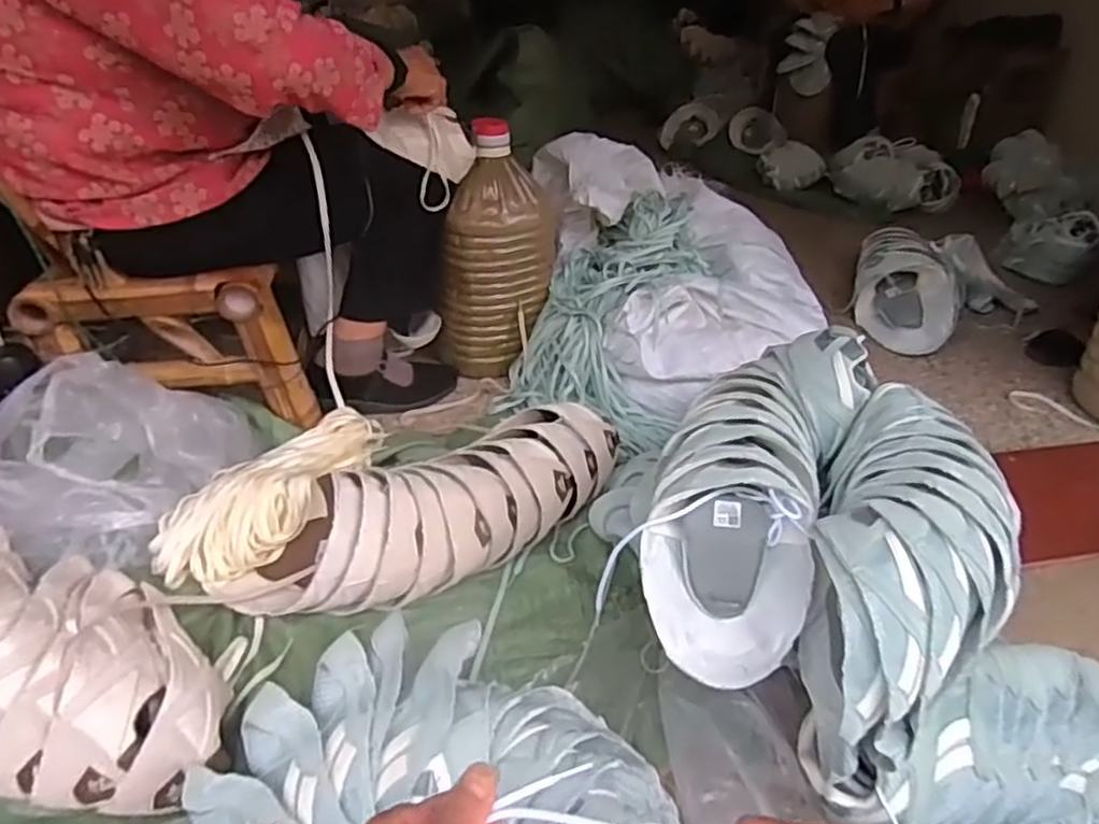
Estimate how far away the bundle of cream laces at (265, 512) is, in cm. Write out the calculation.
Opposite edges: (151, 564), (383, 437)
Physical span ≈ 33.9 cm
Span in pixels = √((383 - 151)² + (564 - 437)²) = 264 px
Focal length ≈ 730 px
Distance = focal length × physical span / span in pixels = 730 × 33.9 / 264 = 93.7 cm
